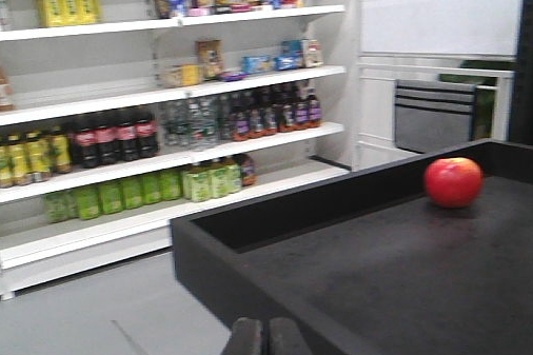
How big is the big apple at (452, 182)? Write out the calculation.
Real size ≈ 9.3 cm
Edge pixels: (425, 182), (481, 182)
Size in pixels = 481 - 425 = 56 px
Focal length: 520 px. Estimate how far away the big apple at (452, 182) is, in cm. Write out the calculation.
Distance = focal length * real size / size in pixels = 520 * 9.3 / 56 = 86.4 cm
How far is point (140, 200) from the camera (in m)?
2.602
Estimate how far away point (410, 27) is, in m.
2.216
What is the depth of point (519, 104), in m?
1.050
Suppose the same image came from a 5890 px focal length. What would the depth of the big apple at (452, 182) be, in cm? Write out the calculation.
Distance = focal length * real size / size in pixels = 5890 * 9.3 / 56 = 978.2 cm
